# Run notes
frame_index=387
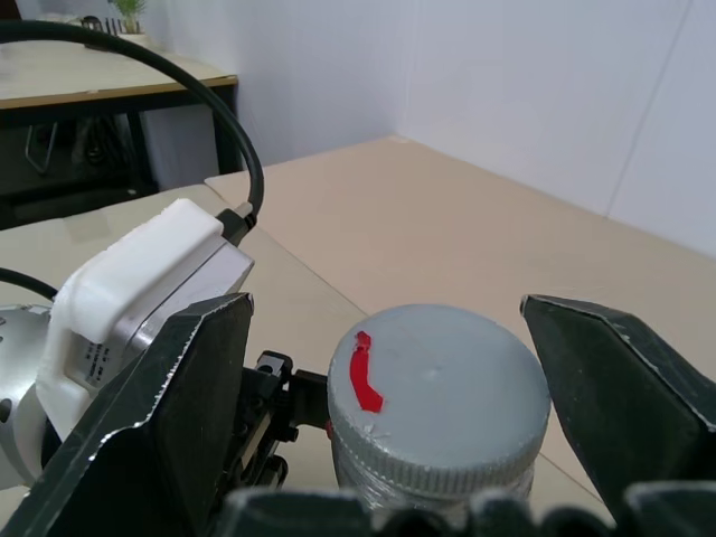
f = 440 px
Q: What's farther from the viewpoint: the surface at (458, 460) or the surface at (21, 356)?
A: The surface at (21, 356), by depth.
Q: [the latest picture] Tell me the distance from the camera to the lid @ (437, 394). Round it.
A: The camera is 3 inches from the lid @ (437, 394).
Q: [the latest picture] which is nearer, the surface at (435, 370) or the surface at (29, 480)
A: The surface at (435, 370) is closer.
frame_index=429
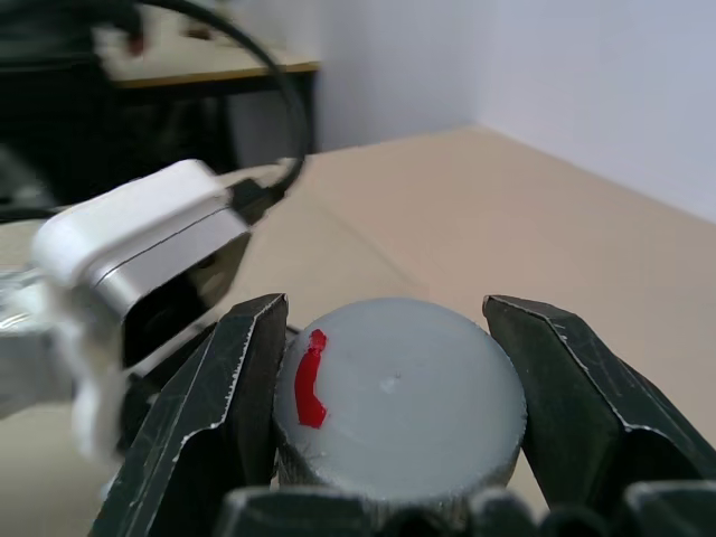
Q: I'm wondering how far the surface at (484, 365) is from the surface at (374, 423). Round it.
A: Approximately 1 inch.
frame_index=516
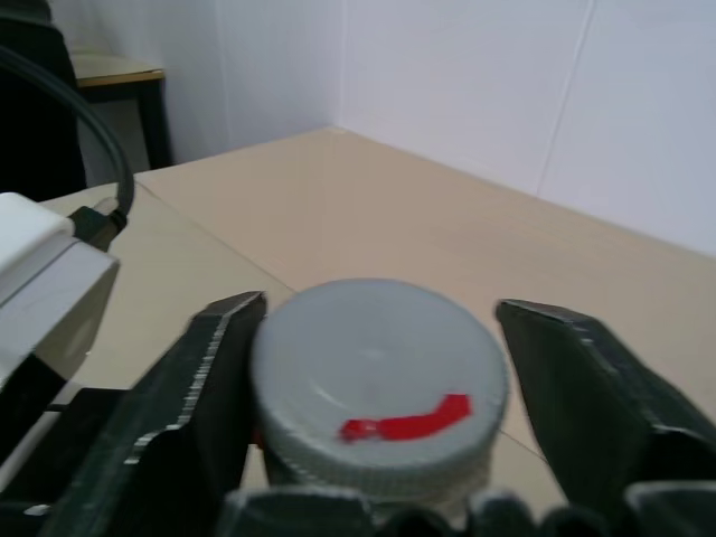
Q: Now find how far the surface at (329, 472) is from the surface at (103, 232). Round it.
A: About 3 inches, straight-line.
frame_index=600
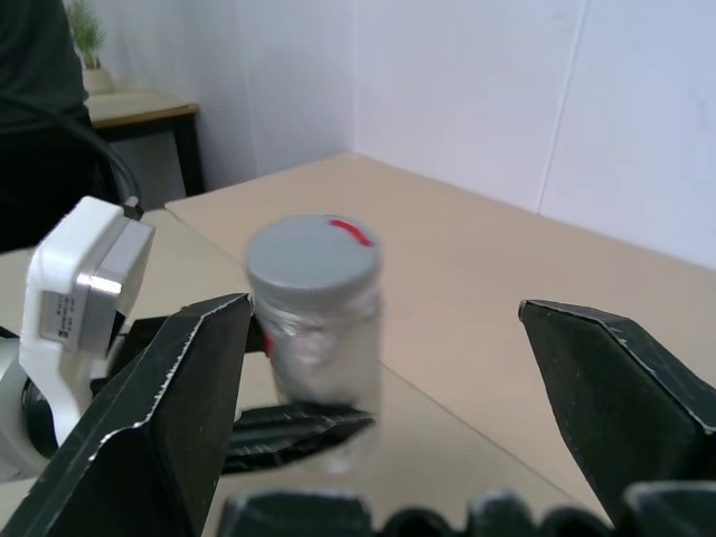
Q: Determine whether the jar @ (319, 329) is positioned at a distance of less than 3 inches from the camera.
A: No.
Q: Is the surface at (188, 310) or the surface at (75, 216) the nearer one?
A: The surface at (188, 310) is in front.
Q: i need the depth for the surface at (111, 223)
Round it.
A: Roughly 6 inches.
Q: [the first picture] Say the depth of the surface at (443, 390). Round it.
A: 3 inches from the camera.
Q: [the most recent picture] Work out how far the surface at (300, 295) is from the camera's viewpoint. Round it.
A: Looks like 5 inches.
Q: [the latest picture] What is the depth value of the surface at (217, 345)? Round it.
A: Close to 3 inches.
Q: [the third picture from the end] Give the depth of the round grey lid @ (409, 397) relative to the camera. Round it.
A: Somewhere near 3 inches.
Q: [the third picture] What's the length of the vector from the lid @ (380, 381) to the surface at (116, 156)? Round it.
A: Best guess: 5 inches.
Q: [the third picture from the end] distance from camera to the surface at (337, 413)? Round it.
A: About 3 inches from the camera.
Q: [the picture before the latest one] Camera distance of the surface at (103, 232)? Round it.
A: Depth: 4 inches.
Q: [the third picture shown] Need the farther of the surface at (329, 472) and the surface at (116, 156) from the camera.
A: My answer is the surface at (116, 156).
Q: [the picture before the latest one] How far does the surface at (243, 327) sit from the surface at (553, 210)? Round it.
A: Close to 25 inches.
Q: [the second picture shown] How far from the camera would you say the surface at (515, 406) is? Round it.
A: Estimated at 3 inches.
